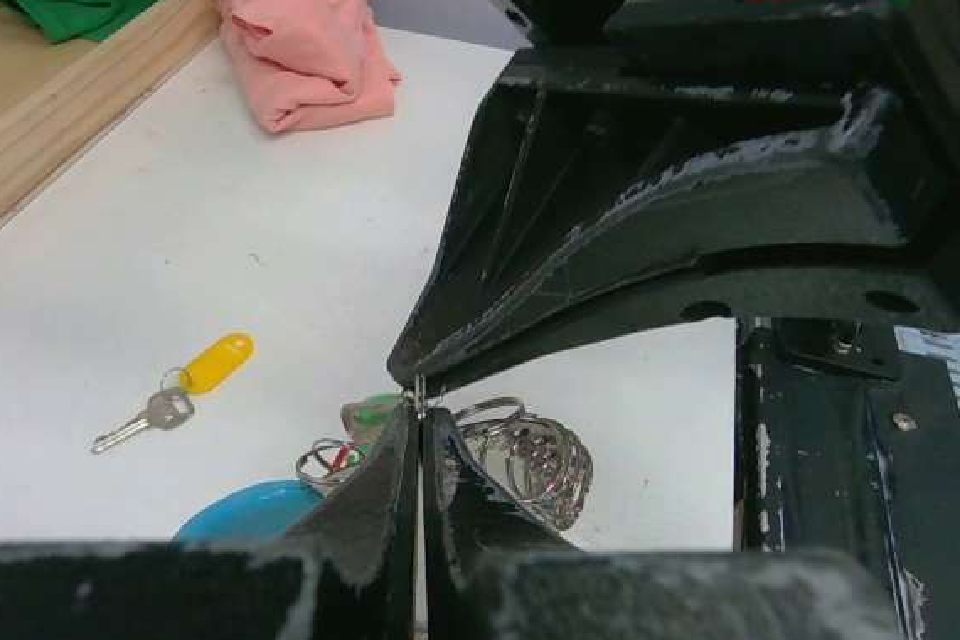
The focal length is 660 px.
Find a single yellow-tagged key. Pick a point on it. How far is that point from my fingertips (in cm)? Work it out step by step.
Where the fingertips would meet: pixel (420, 420), depth ≈ 14.9 cm
Single yellow-tagged key: pixel (211, 366), depth ≈ 36.4 cm
Ahead = object depth − fingertip depth = 36.4 − 14.9 = 21.5 cm
Right of the fingertips ≈ -12.0 cm
Down from the fingertips ≈ -0.2 cm
Straight-line distance = √(ahead² + right² + down²) = √(21.5² + (-12.0)² + (-0.2)²) = 24.6 cm
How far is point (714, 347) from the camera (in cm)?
39.8
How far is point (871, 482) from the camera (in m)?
0.336
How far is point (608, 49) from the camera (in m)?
0.123
